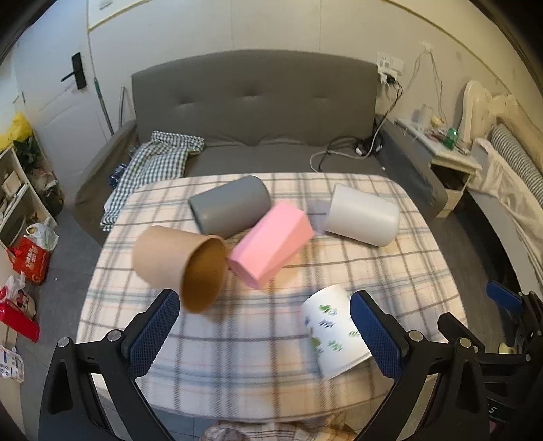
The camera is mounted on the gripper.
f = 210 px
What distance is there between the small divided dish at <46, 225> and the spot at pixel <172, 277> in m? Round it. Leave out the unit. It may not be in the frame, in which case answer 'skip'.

skip

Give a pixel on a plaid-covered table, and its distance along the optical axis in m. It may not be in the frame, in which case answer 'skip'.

<257, 359>, 0.19 m

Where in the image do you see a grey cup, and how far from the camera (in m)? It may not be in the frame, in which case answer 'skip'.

<230, 207>, 0.25 m

